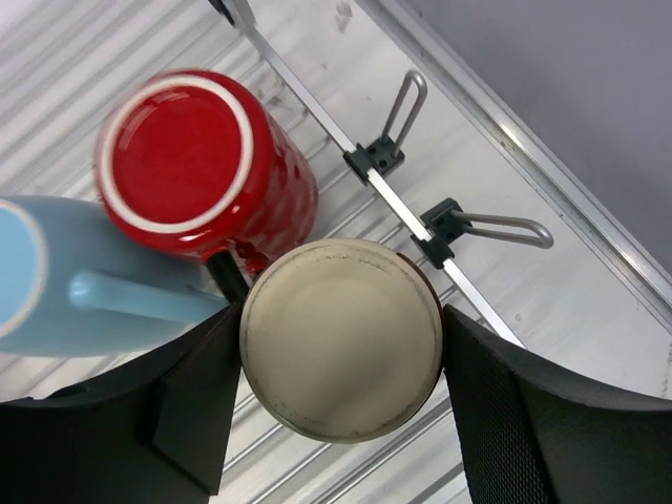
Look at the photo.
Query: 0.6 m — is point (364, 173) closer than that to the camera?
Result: Yes.
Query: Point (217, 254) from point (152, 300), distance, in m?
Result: 0.037 m.
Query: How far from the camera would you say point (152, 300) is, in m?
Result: 0.181 m.
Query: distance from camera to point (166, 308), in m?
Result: 0.185 m.
